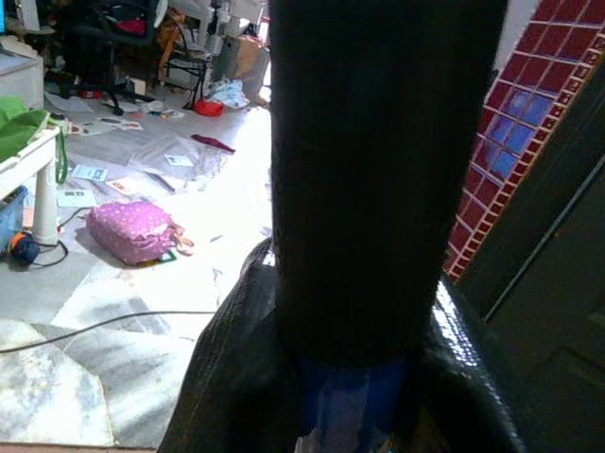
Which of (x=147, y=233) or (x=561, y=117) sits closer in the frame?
(x=561, y=117)

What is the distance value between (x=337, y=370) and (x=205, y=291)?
1280 mm

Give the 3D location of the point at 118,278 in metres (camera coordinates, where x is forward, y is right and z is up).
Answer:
(1.204, -0.575, -0.176)

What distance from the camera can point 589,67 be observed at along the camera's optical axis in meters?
0.546

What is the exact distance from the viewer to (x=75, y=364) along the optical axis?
3.044ft

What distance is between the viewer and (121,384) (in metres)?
0.921

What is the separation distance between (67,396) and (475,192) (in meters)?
0.961

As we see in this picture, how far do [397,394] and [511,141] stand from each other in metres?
0.681

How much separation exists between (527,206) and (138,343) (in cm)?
96.8

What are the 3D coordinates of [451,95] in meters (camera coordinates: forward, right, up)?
(0.061, 0.024, 0.020)

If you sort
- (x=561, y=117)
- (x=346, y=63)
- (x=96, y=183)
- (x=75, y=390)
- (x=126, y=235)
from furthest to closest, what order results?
(x=96, y=183) → (x=126, y=235) → (x=75, y=390) → (x=561, y=117) → (x=346, y=63)

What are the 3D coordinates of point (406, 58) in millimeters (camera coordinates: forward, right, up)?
(56, 15, 24)

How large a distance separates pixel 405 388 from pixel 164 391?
102.2 centimetres

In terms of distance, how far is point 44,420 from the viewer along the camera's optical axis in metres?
0.810

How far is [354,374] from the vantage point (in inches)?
2.34

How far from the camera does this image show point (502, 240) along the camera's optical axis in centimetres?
64.8

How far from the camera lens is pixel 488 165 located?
0.672m

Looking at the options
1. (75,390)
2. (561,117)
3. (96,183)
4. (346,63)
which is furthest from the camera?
(96,183)

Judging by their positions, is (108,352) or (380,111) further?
(108,352)

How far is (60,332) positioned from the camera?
985 millimetres

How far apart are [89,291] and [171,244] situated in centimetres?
30.8

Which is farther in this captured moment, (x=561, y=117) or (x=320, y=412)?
(x=561, y=117)

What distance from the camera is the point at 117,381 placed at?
3.035 feet
